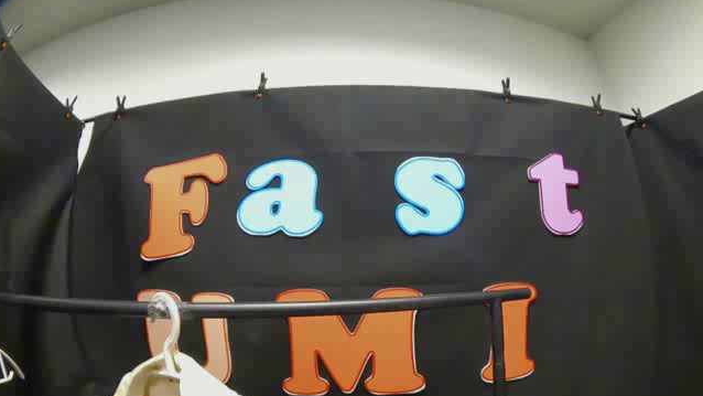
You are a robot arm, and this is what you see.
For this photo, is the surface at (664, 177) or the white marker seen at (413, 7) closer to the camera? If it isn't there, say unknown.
unknown
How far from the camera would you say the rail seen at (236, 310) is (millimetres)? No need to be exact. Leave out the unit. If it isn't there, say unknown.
358
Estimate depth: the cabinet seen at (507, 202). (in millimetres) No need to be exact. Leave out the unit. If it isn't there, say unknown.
unknown
